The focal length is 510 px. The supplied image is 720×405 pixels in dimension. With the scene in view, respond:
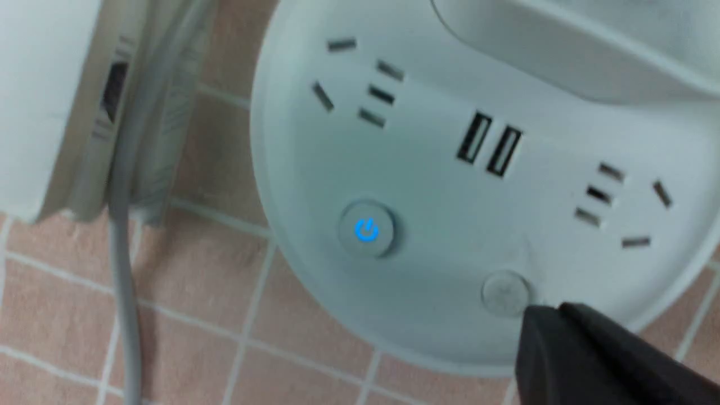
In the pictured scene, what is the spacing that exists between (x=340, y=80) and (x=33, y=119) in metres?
0.086

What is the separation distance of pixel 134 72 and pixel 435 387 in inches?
5.72

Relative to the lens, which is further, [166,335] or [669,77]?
[166,335]

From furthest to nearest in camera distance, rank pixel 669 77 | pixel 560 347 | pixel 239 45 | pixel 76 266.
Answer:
1. pixel 76 266
2. pixel 239 45
3. pixel 669 77
4. pixel 560 347

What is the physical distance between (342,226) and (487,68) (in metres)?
0.057

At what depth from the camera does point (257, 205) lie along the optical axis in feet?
0.585

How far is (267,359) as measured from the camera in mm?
189

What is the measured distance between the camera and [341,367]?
186 millimetres

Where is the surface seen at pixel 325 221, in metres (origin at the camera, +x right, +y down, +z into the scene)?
(-0.013, 0.003, 0.145)

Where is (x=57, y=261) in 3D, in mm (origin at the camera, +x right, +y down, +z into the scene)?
(-116, 18, 191)

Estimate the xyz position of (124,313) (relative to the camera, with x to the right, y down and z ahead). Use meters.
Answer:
(-0.090, 0.037, 0.187)

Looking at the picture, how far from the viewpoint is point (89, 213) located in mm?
162

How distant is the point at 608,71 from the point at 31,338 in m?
0.220

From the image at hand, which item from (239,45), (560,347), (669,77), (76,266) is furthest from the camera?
(76,266)

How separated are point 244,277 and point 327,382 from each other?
49 mm

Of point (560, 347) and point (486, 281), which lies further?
point (486, 281)

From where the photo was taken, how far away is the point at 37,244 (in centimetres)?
19.0

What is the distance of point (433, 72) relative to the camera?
0.134 m

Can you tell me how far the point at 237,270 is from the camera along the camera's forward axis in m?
0.184

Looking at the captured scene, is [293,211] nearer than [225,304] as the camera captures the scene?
Yes

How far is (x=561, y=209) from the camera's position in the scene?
0.138 meters

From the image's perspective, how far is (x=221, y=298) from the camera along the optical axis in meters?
0.186
